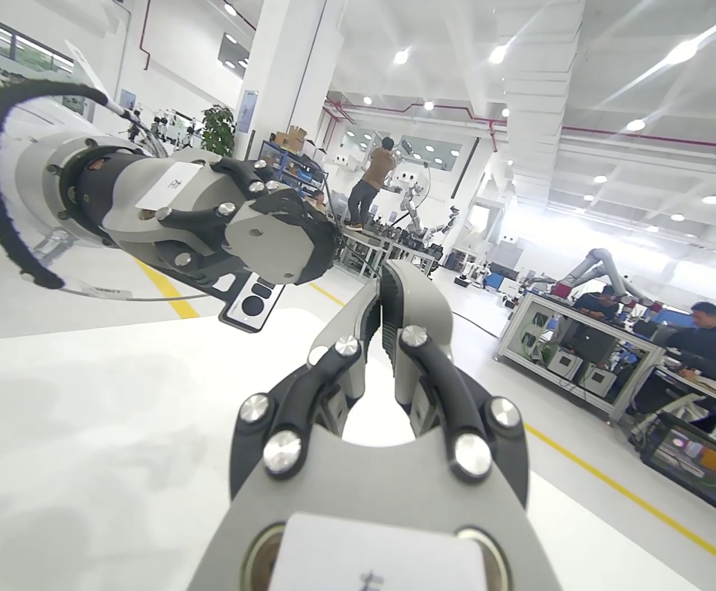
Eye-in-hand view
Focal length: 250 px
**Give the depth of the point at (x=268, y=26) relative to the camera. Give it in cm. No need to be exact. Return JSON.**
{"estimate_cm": 373}

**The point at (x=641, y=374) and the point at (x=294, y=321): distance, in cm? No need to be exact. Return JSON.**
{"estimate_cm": 327}

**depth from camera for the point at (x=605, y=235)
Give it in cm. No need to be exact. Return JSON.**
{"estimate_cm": 568}

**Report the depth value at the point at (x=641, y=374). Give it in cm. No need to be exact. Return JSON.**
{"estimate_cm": 235}

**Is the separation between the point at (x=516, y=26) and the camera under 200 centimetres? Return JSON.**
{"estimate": false}

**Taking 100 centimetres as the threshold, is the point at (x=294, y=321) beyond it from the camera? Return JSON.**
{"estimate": false}

